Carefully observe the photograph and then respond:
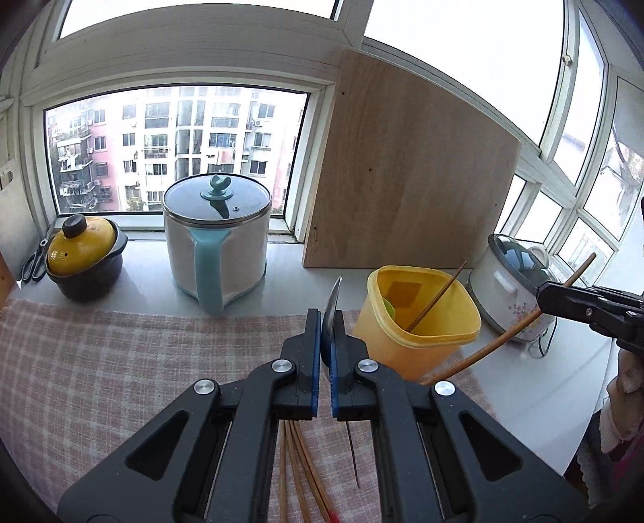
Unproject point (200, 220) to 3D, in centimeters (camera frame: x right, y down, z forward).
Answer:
(-14.7, -4.1, 27.0)

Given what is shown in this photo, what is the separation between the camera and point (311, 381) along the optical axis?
0.07 meters

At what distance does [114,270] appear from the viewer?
0.30m

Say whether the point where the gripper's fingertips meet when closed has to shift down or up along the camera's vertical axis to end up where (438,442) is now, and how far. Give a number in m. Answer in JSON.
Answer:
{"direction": "down", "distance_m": 0.020}

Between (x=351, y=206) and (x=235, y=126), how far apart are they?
0.910 ft

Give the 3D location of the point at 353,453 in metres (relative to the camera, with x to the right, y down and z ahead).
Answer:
(0.036, 0.238, 0.224)

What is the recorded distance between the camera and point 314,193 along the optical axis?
1.394ft

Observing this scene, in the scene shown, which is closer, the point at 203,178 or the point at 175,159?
the point at 203,178

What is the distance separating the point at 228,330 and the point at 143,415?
178 millimetres

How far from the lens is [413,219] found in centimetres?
49.9

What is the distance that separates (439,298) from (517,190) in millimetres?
814

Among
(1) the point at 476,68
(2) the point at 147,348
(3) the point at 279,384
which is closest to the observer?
(3) the point at 279,384

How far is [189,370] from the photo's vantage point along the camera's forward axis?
261mm

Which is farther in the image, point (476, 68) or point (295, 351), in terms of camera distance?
point (476, 68)

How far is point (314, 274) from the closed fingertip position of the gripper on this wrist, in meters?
0.35

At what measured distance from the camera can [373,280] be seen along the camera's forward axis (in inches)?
10.82

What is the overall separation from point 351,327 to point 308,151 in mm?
327

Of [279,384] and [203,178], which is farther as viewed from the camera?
[203,178]

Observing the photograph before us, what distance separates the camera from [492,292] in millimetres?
435

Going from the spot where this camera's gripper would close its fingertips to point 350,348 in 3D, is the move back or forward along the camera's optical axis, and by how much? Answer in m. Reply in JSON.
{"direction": "back", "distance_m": 0.039}

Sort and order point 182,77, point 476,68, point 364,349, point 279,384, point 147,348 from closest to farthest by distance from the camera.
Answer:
1. point 279,384
2. point 364,349
3. point 147,348
4. point 182,77
5. point 476,68

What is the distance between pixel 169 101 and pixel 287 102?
0.23m

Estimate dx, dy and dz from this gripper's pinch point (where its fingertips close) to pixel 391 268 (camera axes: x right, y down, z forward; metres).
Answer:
(0.085, -0.017, 0.171)

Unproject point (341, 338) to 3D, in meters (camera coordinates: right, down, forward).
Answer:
(0.007, 0.034, 0.095)

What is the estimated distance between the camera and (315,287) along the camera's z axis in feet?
1.48

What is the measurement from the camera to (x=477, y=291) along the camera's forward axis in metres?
0.48

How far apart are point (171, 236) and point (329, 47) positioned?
0.39 meters
